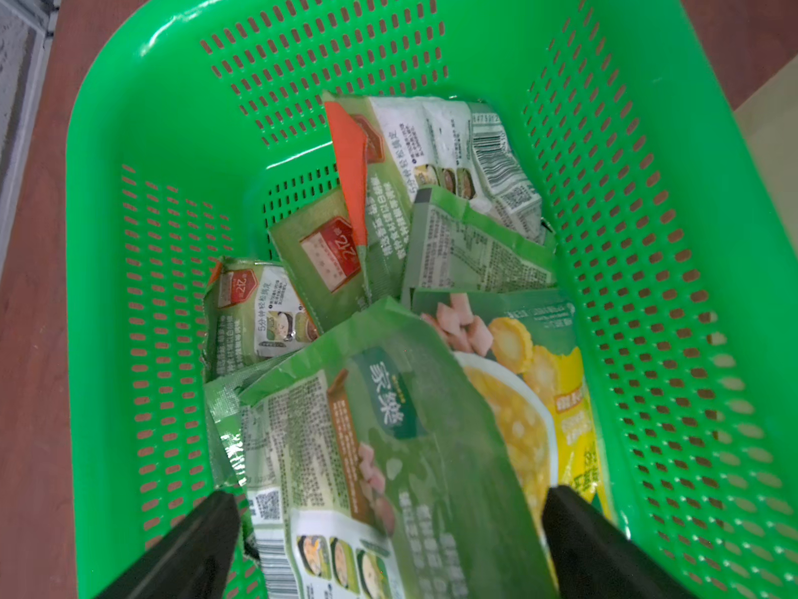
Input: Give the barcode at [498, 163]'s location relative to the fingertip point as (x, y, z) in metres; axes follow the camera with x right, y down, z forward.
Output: (0.060, -0.127, 0.096)
